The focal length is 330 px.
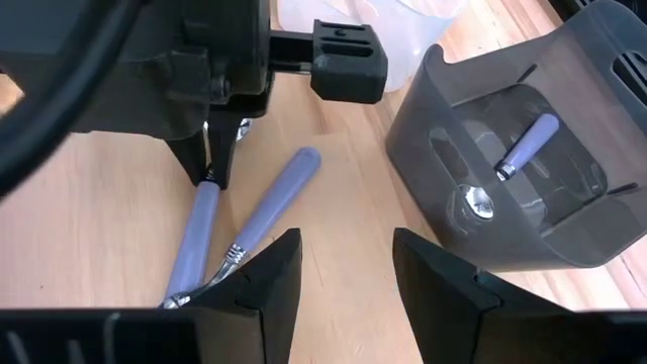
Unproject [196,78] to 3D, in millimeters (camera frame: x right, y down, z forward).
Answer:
(-41, -35, 107)

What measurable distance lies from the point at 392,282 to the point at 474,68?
6.37 inches

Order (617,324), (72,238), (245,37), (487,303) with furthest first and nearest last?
1. (72,238)
2. (245,37)
3. (487,303)
4. (617,324)

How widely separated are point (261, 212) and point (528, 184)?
212mm

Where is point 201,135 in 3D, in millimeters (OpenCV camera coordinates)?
(-73, -29, 200)

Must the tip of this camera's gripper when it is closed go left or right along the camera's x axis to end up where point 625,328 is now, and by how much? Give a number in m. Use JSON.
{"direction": "right", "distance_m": 0.023}

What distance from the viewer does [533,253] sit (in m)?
0.153

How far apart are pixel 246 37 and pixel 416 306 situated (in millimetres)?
101

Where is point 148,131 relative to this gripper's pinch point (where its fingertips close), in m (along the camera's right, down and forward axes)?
(-0.073, -0.037, 0.010)

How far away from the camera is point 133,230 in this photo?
0.192 m

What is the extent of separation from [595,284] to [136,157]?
1.094 feet

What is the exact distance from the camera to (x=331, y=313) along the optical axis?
196mm

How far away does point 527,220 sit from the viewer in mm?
150

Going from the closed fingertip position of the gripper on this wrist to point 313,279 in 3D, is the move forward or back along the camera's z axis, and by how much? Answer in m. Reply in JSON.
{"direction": "forward", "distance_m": 0.093}

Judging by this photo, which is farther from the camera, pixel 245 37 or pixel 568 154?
pixel 568 154

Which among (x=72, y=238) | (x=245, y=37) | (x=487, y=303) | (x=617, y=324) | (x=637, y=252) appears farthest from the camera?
(x=637, y=252)

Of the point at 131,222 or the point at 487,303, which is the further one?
the point at 131,222

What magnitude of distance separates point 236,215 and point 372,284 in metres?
0.097

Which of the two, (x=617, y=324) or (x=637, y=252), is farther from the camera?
(x=637, y=252)

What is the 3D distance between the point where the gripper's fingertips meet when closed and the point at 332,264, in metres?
0.104

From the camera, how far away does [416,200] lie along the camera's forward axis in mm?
234

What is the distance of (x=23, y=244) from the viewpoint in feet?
0.586

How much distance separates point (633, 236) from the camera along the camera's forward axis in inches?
6.37

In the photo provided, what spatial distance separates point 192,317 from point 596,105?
1.141ft

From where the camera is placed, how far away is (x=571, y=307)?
227 millimetres

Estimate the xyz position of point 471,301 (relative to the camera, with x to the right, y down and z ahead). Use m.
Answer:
(0.029, 0.023, 0.063)

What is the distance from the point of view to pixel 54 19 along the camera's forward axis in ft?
0.318
